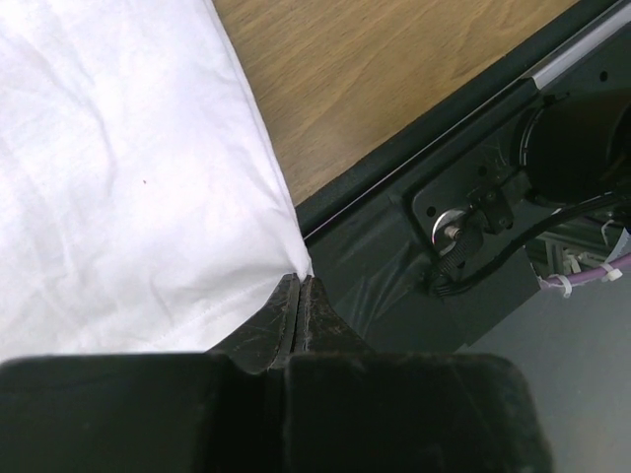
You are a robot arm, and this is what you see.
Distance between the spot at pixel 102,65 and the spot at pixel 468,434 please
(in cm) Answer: 20 centimeters
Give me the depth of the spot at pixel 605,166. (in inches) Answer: 7 inches
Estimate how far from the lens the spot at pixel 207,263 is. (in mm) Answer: 179 millimeters
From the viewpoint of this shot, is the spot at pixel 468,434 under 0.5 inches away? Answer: no
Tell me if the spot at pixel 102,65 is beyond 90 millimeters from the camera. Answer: yes
